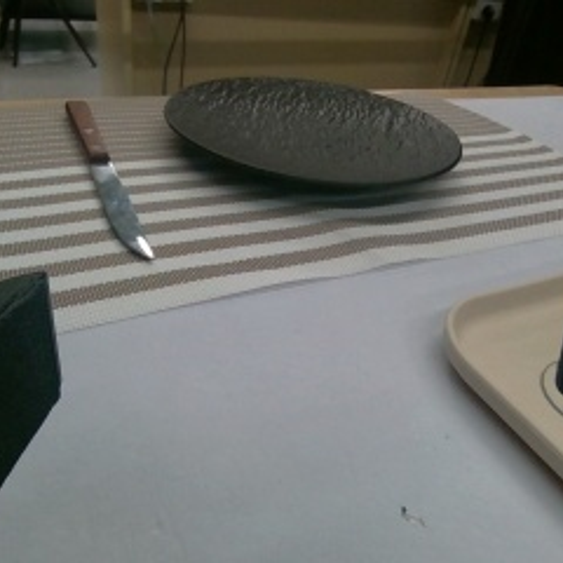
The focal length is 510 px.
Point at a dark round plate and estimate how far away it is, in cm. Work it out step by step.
Pixel: (313, 132)
Opposite edges: (167, 105), (458, 157)
Size in pixels = √((458 − 167)² + (157 − 105)²) = 296 px
True size ≈ 20.1 cm
Distance from the camera = focal length × true size / size in pixels = 510 × 20.1 / 296 = 34.6 cm
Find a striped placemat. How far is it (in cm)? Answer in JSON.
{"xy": [245, 238], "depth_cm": 26.6}
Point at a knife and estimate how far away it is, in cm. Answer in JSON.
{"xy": [113, 195], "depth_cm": 28.0}
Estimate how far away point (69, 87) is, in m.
2.468
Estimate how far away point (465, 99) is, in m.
0.541
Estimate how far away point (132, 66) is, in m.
1.470
